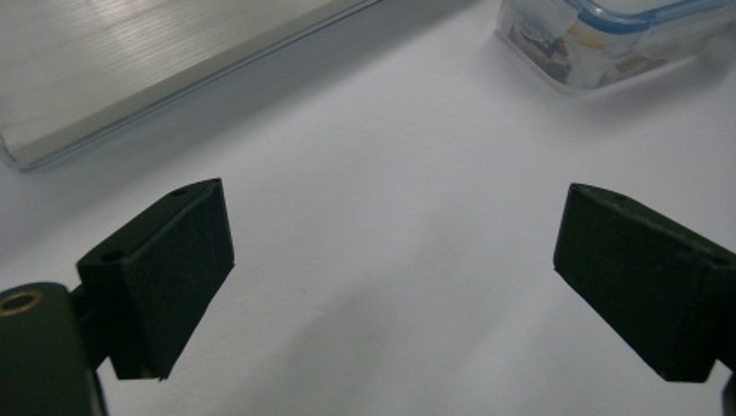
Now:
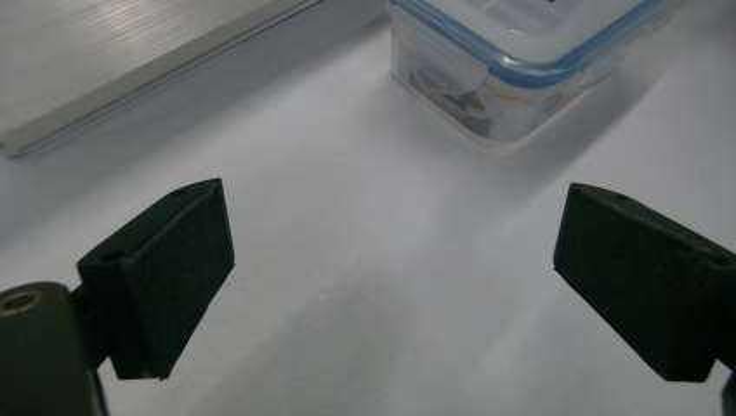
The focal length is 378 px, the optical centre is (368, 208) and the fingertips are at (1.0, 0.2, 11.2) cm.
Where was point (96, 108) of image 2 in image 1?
[105, 125]
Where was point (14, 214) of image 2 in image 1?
[23, 224]
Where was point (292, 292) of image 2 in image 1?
[289, 308]
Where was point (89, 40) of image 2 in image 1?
[101, 60]
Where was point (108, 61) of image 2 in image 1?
[118, 81]
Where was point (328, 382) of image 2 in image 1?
[322, 396]
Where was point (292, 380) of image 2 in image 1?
[287, 394]
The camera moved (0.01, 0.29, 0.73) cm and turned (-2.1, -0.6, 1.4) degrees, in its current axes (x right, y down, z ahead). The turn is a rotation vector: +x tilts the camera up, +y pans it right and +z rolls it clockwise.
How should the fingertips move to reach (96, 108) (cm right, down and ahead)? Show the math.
Match in image 1: (105, 125)
Lens distortion: small
Without the rotation = (105, 125) rotated by (2.1, 0.6, -1.4) degrees = (107, 117)
Parallax in x = 107 − 96 = 11 px
Pixels from centre = 107 − 368 = -261 px
Depth = (focal length × move right − pixels from centre × move ahead) ÷ parallax = (378 × 0.01 − (-261) × 0.73) ÷ 11 = (3.78 − (-190.53)) ÷ 11 = 194.31 ÷ 11 = 17.7 cm
Right of the camera ≈ -12.9 cm
Down from the camera ≈ -4.7 cm
From the fingertips = (right, down, depth) − fingertips = (-12.9, -4.7, 17.7) − (1.0, 0.2, 11.2) = (-13.9, -4.9, 6.5) cm
Would closing now pinch that exact spot? no
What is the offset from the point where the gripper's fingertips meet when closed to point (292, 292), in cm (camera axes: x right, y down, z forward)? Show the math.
Match in image 1: (289, 308)
Lens distortion: small
Without the rotation = (289, 308) rotated by (2.1, 0.6, -1.4) degrees = (296, 295)
Parallax in x = 296 − 292 = 4 px, too small to triangulate
Depth by eye ≈ 14.2 cm
Right of the camera = (x − centre x) × depth ÷ focal length = (292 − 368) × 14.2 ÷ 378 = -2.9 cm
Down from the camera = (y − centre y) × depth ÷ focal length = (292 − 208) × 14.2 ÷ 378 = 3.2 cm
From the fingertips = (right, down, depth) − fingertips = (-2.9, 3.2, 14.2) − (1.0, 0.2, 11.2) = (-3.9, 3.0, 3.0) cm
Would closing now pinch that exact spot? no
